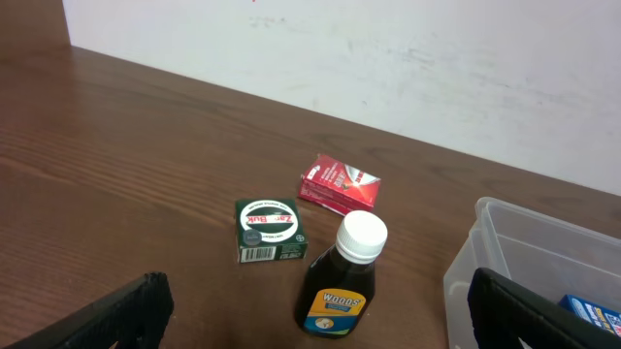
If the green Zam-Buk box seen at <270, 232> were tagged 'small' and the white cap seen at <363, 232> tagged 'large', would the tags be wrong?
=> yes
If each half of the frame held a separate inventory, which half's inventory, right or left, would contain the container seen at <555, 256>?
=> right
If a slot were cut just big enough for the green Zam-Buk box seen at <270, 232> to pass through lying flat, could the white cap seen at <363, 232> also pass through it?
=> yes
Were the photo reflected across its horizontal midline, where would the container seen at <555, 256> end up, right or left?
=> right
